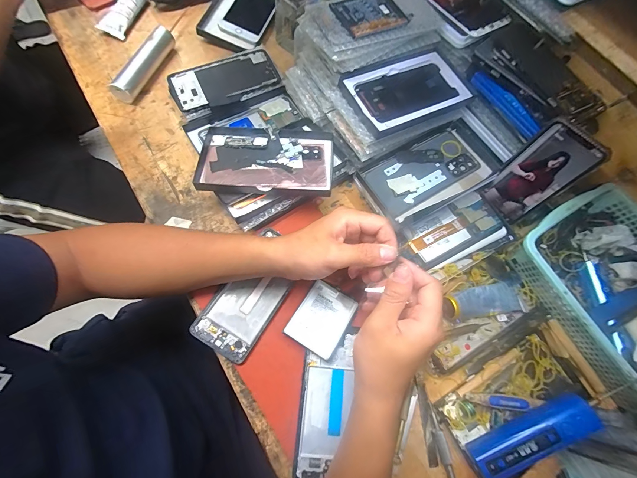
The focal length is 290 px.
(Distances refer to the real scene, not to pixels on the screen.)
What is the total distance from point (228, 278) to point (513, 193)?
40.3 centimetres

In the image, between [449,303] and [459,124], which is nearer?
[449,303]

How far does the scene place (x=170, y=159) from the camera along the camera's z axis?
1.419ft

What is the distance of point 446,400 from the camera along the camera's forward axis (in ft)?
1.16

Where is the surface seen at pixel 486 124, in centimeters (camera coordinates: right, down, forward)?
(24.6, -16.8, 43.2)

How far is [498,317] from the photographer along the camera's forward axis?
1.292 feet

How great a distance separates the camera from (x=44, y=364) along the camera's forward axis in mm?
279

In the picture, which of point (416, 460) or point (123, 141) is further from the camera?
point (123, 141)

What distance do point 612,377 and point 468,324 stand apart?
0.561 ft

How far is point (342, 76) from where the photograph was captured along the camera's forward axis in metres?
0.38

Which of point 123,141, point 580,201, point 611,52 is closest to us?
point 611,52

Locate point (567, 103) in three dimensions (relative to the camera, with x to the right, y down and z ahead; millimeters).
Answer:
(299, -163, 353)

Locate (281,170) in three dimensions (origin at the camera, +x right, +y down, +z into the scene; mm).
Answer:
(-49, -92, 392)

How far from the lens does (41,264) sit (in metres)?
0.29

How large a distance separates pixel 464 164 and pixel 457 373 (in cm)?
27.5

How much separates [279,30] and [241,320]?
507mm

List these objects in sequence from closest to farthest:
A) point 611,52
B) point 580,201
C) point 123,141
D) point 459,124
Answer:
point 611,52
point 580,201
point 123,141
point 459,124

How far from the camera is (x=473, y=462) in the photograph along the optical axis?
12.48 inches

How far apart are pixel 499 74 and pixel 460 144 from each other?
3.66 inches

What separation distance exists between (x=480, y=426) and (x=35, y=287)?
501mm

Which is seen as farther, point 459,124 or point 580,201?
point 459,124

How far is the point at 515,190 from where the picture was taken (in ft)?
1.36

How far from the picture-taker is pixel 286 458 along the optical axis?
0.32 meters
